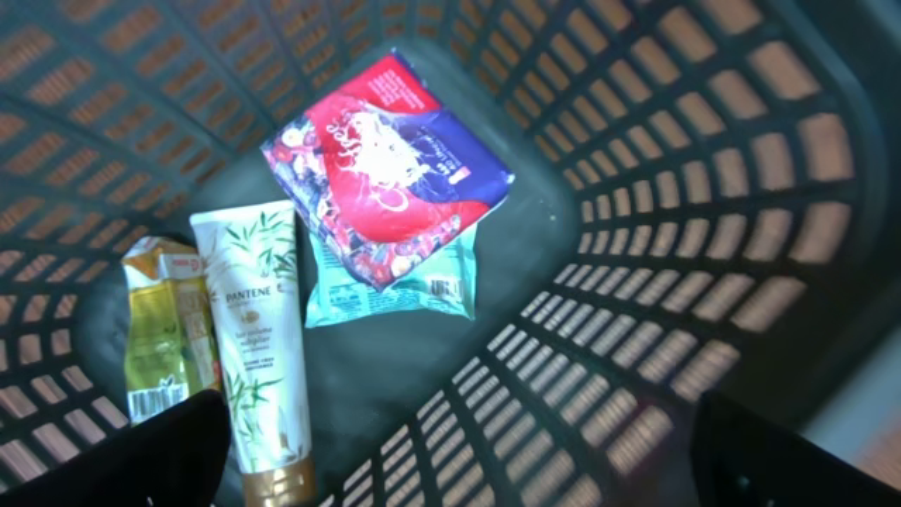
| tool tip to the packet at (173, 371) | 26 centimeters |
| the white tube at (245, 234) left or right of hand | left |
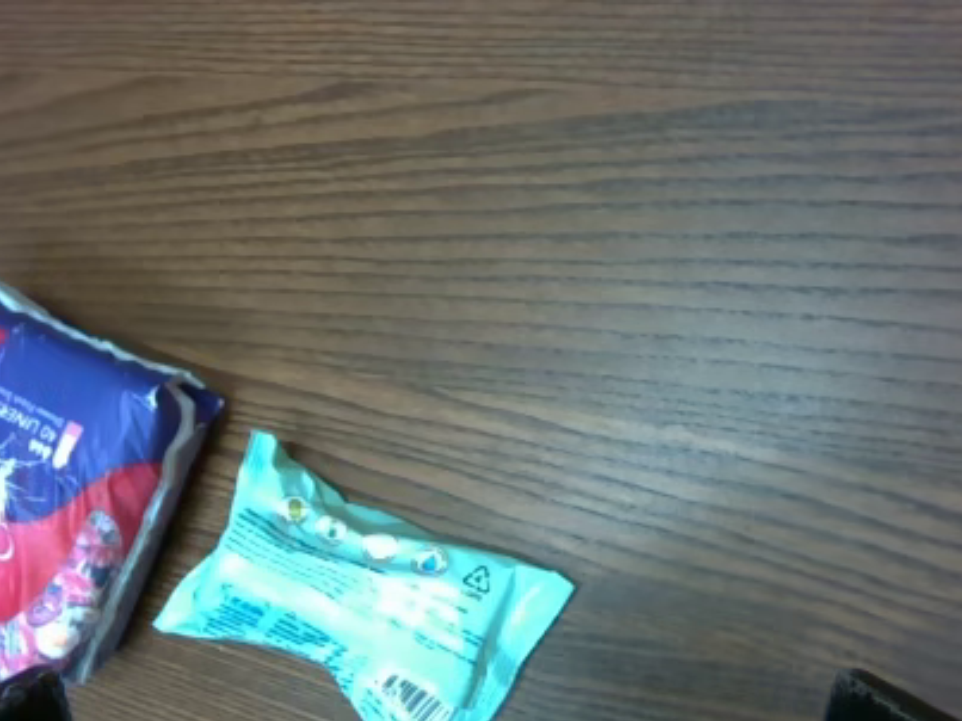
| tool tip to the green packet at (330, 583) | 17 centimeters |
